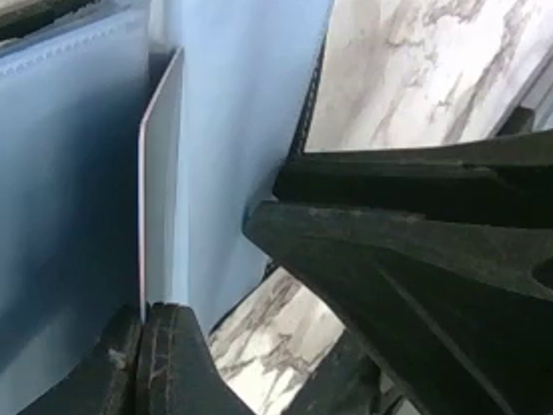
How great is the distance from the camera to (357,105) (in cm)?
28.2

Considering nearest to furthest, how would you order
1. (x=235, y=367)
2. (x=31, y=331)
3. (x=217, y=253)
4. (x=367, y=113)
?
(x=31, y=331), (x=217, y=253), (x=235, y=367), (x=367, y=113)

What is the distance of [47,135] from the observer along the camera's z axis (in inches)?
5.24

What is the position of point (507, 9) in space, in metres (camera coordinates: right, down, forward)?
(0.105, -0.091, 0.413)

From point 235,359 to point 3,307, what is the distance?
133 mm

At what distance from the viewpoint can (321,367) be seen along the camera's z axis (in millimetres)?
345

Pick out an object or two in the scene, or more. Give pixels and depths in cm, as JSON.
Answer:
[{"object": "card", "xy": [157, 185], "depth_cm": 15.0}]

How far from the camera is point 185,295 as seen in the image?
19.1 cm

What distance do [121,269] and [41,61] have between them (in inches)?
2.07

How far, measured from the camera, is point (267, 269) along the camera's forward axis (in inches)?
9.86

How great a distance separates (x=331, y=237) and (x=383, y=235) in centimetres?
1.4

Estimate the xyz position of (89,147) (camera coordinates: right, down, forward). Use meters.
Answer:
(-0.032, -0.010, 0.145)

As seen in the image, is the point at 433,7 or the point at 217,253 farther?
the point at 433,7

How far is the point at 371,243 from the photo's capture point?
199 mm

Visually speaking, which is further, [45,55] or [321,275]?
[321,275]

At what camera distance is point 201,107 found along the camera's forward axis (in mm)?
174

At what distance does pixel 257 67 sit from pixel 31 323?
7.7cm

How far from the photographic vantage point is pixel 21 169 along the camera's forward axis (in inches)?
5.14
